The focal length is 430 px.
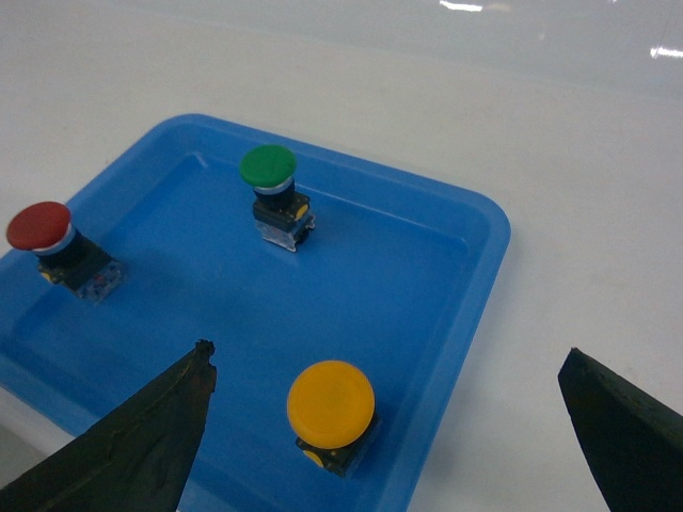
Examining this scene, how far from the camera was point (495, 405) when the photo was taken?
257 millimetres

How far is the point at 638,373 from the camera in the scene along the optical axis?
10.34 inches

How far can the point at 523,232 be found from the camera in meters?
0.33

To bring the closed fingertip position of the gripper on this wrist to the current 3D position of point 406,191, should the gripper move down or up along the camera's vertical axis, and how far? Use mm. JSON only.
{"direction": "up", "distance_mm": 81}

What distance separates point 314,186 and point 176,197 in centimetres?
12.4

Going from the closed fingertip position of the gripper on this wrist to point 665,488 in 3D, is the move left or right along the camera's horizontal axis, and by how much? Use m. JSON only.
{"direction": "right", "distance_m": 0.045}

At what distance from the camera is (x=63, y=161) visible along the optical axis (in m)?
0.43

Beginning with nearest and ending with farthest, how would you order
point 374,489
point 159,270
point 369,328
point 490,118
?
point 374,489, point 369,328, point 159,270, point 490,118

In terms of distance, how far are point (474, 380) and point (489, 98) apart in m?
0.30

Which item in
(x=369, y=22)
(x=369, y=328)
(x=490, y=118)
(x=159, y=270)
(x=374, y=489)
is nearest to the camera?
(x=374, y=489)

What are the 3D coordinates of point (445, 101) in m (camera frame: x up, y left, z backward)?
(0.169, -0.097, -0.436)

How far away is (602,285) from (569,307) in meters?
0.03

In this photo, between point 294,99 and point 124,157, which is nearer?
point 124,157

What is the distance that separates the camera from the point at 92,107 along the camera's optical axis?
1.597 feet

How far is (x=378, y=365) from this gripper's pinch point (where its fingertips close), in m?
0.18

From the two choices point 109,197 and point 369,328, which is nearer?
point 369,328

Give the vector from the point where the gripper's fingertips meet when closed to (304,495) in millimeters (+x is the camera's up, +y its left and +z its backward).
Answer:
(-102, 34, -133)

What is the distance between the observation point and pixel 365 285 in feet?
1.02

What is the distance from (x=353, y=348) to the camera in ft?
0.93

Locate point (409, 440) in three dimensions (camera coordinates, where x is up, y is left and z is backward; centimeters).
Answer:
(-8.9, -3.0, -22.1)

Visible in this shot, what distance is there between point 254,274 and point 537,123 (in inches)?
11.72

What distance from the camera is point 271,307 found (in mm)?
307

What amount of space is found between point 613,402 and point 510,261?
242 mm

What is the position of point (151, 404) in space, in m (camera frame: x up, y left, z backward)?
(-0.025, 0.036, -0.077)

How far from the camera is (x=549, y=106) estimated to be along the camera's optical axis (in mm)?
419

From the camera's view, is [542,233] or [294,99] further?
[294,99]

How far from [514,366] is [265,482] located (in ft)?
0.54
